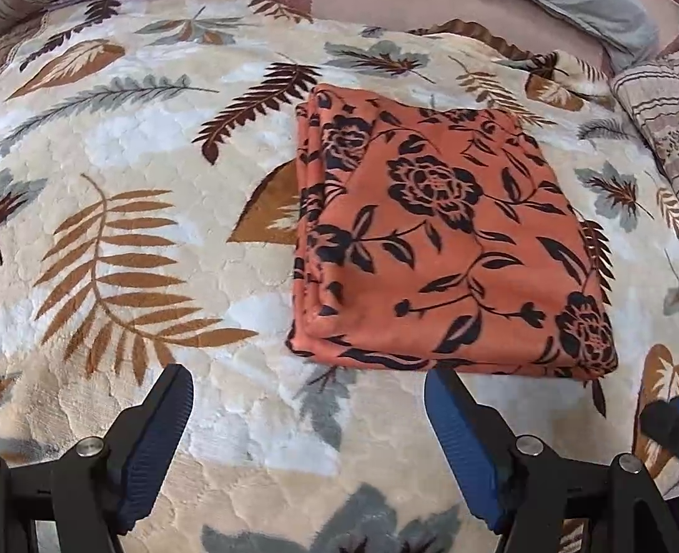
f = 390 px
Can you tell if the spot at pixel 551,259 is more than 60cm away from the camera?
A: No
B: Yes
=> A
What is the depth value of the spot at pixel 552,96?
A: 119.0cm
B: 55.7cm
=> B
In this picture, how far from the camera is the spot at pixel 53,202?
A: 40.6cm
B: 68.3cm
C: 24.1cm
D: 14.3cm
=> C
what depth is the spot at pixel 376,286 at
A: 72.4cm
B: 20.9cm
C: 31.7cm
D: 47.9cm
=> B
Estimate the real-world distance between the spot at pixel 272,326 and the spot at pixel 551,259.
A: 7.6cm
B: 12.4cm
C: 4.7cm
D: 20.1cm
=> D
